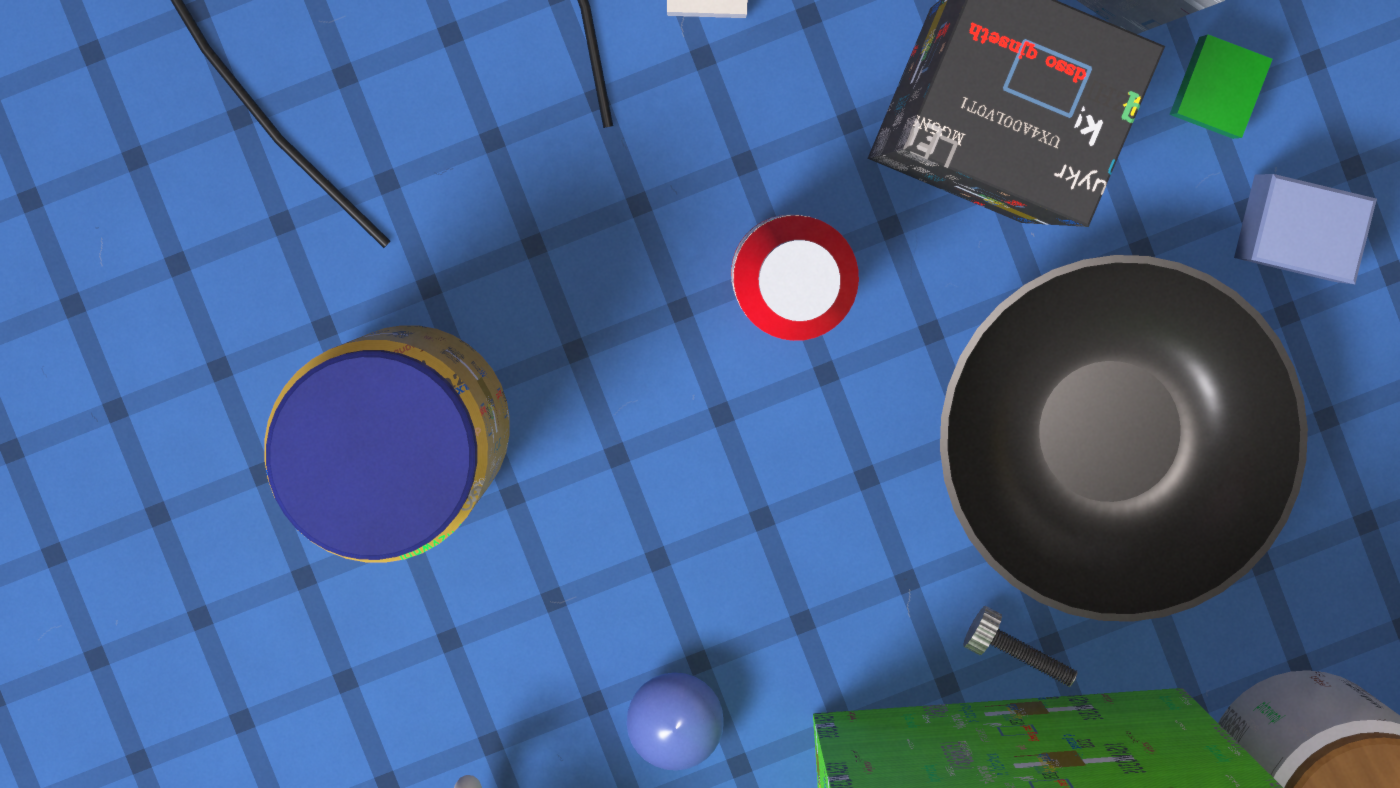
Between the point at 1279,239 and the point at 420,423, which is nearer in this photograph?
the point at 420,423

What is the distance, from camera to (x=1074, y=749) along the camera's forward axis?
1.060 meters

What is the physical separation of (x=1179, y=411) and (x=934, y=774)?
0.215 metres

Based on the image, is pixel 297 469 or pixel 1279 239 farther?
pixel 1279 239

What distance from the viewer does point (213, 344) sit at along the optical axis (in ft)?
3.809

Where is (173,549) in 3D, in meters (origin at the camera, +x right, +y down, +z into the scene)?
(-0.218, 0.064, 1.167)

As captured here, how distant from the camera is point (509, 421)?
3.793ft

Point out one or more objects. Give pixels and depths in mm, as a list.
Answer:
- jar (386, 442): 1013 mm
- bottle (794, 277): 1045 mm

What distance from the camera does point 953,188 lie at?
110.0cm

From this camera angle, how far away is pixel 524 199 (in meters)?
1.157

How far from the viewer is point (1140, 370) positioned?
115.8cm

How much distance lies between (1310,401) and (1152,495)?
7.6 cm

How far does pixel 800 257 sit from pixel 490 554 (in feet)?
0.689

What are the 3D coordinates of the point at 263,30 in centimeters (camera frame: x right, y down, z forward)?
(-17.9, -14.9, 115.2)

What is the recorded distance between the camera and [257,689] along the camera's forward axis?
117.1cm

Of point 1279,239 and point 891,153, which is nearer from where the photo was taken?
point 891,153

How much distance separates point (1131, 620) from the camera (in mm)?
1128

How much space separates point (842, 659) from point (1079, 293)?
0.593ft
